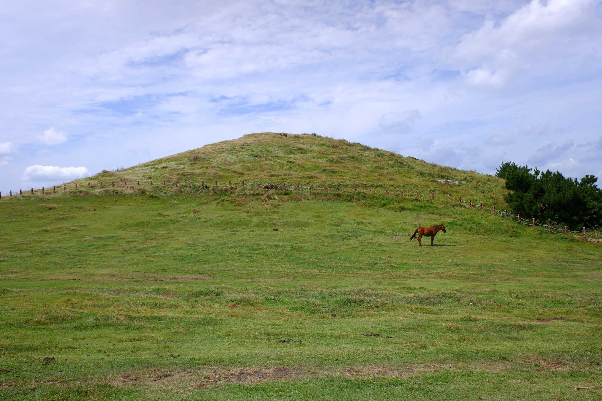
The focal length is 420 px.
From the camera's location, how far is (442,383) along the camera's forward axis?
8.05 m

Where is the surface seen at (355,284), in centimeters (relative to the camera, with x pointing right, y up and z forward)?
(261, -400, 2008)

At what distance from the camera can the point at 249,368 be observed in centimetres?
880

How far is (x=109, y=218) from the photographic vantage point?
128ft

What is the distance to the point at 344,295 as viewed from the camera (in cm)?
1691

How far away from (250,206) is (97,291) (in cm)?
2712

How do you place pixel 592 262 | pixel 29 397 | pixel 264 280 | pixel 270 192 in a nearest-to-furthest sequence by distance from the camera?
pixel 29 397, pixel 264 280, pixel 592 262, pixel 270 192

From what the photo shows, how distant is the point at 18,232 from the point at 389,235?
30.1m

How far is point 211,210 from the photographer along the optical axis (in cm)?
4256

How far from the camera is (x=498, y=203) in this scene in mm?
44188

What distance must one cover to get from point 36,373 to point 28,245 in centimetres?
2682

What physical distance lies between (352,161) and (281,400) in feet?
200

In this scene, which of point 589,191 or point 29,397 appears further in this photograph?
point 589,191

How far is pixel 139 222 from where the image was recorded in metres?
37.9

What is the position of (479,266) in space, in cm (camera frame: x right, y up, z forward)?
(1051, -390, 2480)

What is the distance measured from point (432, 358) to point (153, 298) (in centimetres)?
1073

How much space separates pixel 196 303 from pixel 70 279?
30.1 feet

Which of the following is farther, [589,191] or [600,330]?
[589,191]

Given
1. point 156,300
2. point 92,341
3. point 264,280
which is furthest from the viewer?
point 264,280

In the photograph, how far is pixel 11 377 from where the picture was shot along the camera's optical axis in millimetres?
7816

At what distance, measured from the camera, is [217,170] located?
190 feet

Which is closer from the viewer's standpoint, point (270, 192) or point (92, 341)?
point (92, 341)

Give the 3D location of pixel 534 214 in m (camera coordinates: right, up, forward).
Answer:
(21.13, -1.28, 38.12)
